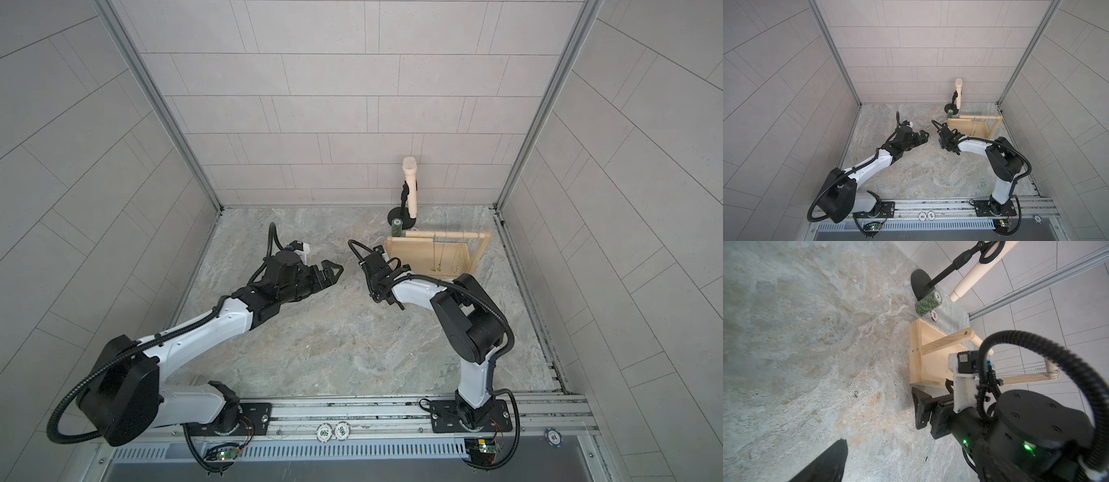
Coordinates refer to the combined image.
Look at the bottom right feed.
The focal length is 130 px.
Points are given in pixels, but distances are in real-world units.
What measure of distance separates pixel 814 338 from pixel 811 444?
0.138m

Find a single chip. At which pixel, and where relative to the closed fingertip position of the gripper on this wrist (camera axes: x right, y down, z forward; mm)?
(933, 315), offset (77, -210, 346)

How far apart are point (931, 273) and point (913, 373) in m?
0.384

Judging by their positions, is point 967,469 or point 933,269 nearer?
point 967,469

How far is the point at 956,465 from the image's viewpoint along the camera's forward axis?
0.391 metres

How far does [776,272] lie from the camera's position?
0.599ft

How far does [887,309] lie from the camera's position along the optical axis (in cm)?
31.0

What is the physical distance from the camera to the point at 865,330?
10.38 inches

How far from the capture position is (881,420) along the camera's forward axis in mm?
254

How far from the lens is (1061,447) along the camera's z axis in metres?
0.112

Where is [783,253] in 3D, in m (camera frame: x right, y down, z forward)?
(-0.180, -0.153, 0.192)

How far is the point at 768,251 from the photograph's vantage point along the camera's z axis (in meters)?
0.181

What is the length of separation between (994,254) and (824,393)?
1.342ft

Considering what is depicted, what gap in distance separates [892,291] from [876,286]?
0.151ft

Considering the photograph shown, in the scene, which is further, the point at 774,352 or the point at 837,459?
the point at 774,352

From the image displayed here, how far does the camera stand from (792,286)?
0.635 ft

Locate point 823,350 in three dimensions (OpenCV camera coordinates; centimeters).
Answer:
(-13.3, -2.5, 20.7)

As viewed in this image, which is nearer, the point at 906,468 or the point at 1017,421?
the point at 1017,421

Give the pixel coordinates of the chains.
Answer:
(1035, 368)
